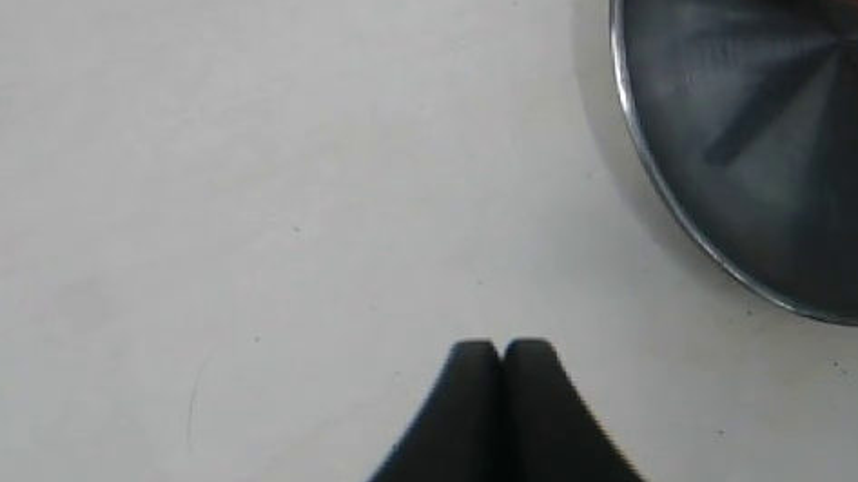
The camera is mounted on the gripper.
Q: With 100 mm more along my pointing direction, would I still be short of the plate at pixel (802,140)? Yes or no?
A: yes
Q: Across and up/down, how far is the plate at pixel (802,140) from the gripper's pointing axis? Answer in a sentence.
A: To line the gripper up with the plate at pixel (802,140) in its own frame, it should move 4.2 in to the right and 1.1 in down.
